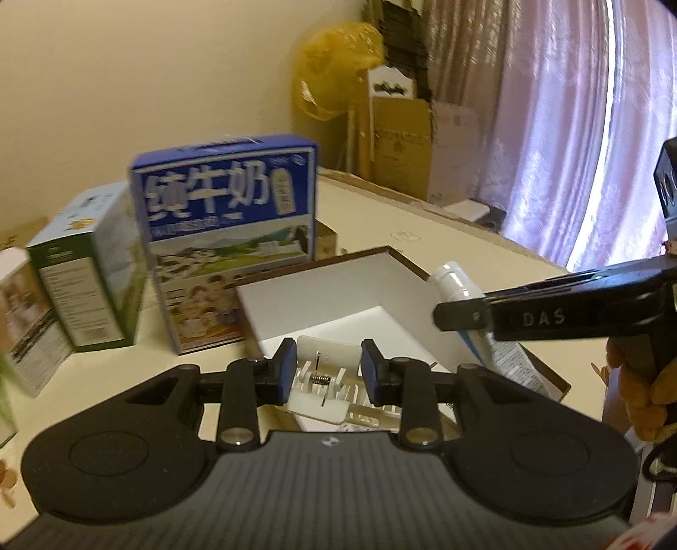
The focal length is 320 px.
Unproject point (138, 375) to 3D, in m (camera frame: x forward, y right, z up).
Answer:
(0.380, -0.278, -0.155)

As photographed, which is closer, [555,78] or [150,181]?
[150,181]

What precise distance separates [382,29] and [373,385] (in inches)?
67.13

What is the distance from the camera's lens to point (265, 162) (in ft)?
1.148

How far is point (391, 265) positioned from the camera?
0.489m

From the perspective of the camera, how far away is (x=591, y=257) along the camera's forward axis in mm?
1184

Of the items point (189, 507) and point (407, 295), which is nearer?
point (189, 507)

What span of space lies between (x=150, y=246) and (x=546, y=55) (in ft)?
5.702

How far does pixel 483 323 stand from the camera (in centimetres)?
15.2

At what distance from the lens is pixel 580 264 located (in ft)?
4.073

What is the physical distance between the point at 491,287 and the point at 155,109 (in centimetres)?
115.1

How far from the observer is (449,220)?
90.5 centimetres

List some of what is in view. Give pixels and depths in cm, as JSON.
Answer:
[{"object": "yellow plastic bag", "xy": [334, 85], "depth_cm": 110.3}]

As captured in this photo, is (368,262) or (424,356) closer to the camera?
(424,356)

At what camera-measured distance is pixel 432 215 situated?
935mm

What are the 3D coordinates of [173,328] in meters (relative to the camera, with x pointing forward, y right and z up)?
(0.398, -0.217, -0.084)

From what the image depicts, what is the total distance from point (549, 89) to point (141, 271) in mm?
1760

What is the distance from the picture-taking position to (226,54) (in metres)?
0.946
